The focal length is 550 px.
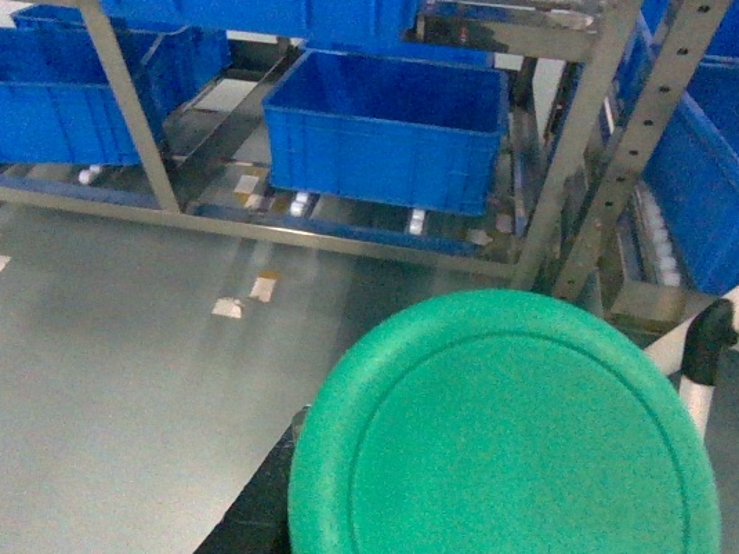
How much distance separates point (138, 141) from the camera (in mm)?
920

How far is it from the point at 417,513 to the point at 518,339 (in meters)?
0.023

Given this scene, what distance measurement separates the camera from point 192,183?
1.082 metres

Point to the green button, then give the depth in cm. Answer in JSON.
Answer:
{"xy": [504, 464], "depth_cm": 6.5}

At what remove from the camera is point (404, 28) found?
55.4cm

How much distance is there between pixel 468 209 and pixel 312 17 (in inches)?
22.22

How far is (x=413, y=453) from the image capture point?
0.210 feet

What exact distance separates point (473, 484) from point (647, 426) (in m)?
0.021

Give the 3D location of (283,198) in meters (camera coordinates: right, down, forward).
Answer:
(-0.224, -0.205, 1.455)

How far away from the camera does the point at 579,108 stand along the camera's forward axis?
0.725m

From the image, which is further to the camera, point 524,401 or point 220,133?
point 220,133

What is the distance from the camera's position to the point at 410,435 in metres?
0.064

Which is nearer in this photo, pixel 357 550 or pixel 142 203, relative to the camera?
pixel 357 550

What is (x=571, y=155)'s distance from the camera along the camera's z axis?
779 millimetres

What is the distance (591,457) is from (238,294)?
1242 mm

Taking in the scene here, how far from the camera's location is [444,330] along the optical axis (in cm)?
6.4

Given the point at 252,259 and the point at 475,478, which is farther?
the point at 252,259

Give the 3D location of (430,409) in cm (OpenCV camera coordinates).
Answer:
(0.7, 1.6, 6.4)
